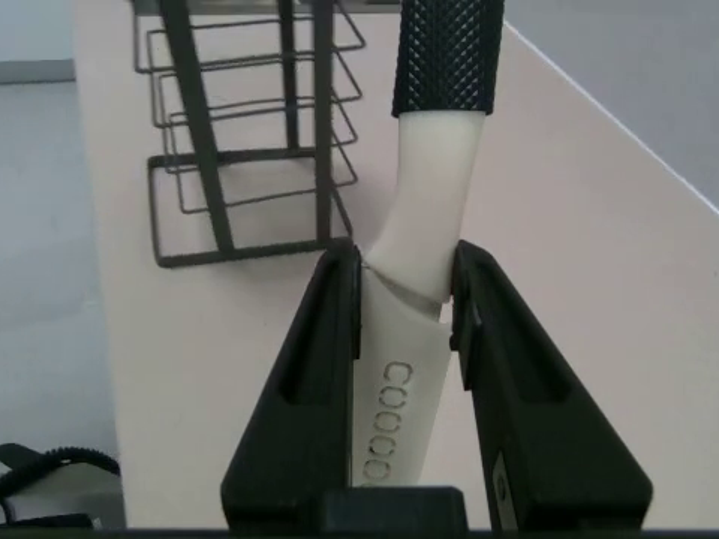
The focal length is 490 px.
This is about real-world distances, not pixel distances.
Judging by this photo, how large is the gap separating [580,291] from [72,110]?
1.578m

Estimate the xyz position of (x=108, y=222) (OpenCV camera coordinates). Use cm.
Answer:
(-18.5, -3.5, 36.6)

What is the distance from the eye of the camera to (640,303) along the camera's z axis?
1.136ft

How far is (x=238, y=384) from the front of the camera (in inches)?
11.59

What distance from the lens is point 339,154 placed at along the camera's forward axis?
0.422 m

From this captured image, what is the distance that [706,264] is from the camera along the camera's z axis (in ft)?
1.224

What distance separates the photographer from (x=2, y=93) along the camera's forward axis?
1.462m

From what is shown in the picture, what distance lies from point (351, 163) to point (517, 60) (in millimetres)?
259

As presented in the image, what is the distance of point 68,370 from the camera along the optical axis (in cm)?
97.5

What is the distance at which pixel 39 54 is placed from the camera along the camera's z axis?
143.7 centimetres

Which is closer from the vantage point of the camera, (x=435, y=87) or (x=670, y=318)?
(x=435, y=87)

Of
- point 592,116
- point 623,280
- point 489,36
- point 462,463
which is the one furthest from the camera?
point 592,116

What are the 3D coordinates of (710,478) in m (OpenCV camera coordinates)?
(0.203, 0.121, 0.275)

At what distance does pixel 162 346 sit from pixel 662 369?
323 mm

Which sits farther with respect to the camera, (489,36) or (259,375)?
(259,375)

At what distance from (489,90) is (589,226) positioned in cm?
32.8

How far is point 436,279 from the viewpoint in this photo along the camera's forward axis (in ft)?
0.370

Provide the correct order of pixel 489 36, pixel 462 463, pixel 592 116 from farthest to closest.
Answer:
1. pixel 592 116
2. pixel 462 463
3. pixel 489 36

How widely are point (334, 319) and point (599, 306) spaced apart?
30.2 cm

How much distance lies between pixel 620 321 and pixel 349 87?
325 mm

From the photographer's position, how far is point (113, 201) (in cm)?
37.7

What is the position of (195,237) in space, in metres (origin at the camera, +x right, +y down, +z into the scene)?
(-0.118, -0.023, 0.357)

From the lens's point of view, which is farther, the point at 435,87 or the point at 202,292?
the point at 202,292
